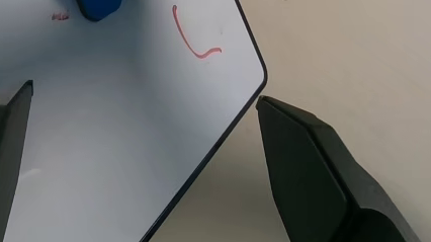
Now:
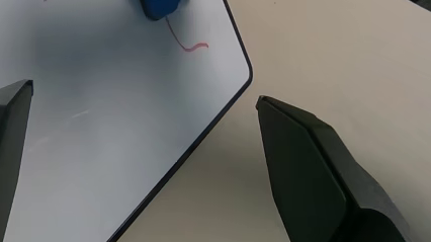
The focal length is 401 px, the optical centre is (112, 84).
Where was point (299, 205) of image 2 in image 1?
on the gripper
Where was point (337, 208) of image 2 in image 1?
on the gripper
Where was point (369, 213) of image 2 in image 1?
on the gripper
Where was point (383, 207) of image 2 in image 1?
on the gripper
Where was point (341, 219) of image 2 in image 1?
on the gripper
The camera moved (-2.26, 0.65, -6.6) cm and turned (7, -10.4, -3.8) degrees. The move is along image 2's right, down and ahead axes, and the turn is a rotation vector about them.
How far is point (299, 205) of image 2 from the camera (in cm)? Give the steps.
In image 1: it moves with the camera, so can't triangulate
Estimated depth ~ 10.0 cm
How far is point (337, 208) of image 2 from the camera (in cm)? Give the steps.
In image 1: it moves with the camera, so can't triangulate
Estimated depth ~ 8.4 cm
